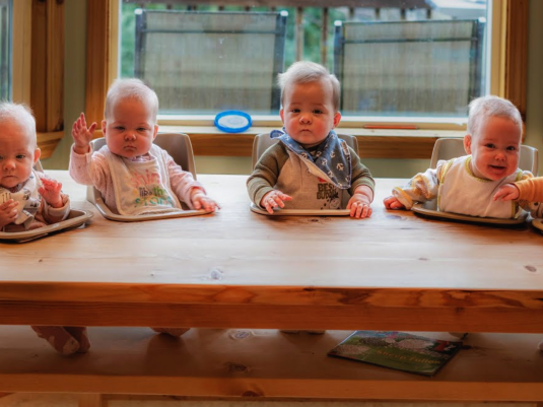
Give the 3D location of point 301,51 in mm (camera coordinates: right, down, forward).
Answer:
(118, -588, 2887)

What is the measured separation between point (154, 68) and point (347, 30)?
2.49 feet

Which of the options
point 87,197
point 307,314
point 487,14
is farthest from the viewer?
point 487,14

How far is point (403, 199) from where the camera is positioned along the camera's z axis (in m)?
1.86

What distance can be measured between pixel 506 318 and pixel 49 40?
207 cm

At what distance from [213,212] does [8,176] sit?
0.47m

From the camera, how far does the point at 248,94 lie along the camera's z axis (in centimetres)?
293

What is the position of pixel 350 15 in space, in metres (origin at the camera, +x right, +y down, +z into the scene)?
(0.30, -0.72, 2.85)

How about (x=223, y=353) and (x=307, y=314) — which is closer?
(x=307, y=314)

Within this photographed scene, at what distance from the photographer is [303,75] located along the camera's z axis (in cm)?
184

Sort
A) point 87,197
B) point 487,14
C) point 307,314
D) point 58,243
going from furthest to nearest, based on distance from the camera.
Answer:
1. point 487,14
2. point 87,197
3. point 58,243
4. point 307,314

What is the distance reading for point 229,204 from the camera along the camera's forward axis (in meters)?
1.92

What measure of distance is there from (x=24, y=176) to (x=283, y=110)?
2.12 ft

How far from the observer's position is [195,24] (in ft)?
9.53

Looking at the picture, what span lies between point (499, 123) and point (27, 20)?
181 cm

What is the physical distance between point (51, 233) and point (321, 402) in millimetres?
1172

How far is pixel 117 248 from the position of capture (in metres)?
1.48

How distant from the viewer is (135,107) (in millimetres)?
1815

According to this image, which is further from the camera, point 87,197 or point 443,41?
point 443,41

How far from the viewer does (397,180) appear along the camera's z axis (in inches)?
90.3

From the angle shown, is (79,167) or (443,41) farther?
(443,41)

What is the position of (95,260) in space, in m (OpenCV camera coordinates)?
(-0.32, 0.10, 1.39)

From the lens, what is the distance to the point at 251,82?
9.61ft
